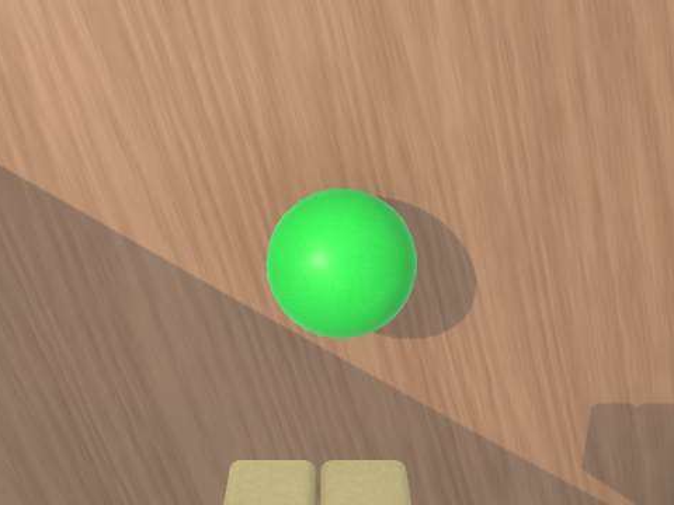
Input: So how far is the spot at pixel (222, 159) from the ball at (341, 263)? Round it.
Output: About 6 centimeters, straight-line.
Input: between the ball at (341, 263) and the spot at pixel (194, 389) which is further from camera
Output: Farther: the spot at pixel (194, 389)
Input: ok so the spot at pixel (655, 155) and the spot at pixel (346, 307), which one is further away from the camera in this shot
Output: The spot at pixel (655, 155) is more distant.
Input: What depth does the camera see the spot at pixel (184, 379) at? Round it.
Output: Roughly 25 centimeters from the viewpoint.
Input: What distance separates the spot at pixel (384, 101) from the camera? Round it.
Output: Looks like 22 centimeters.
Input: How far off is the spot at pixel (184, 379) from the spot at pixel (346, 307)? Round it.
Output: Looks like 8 centimeters.
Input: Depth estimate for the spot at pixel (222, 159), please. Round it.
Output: 22 centimeters from the camera.
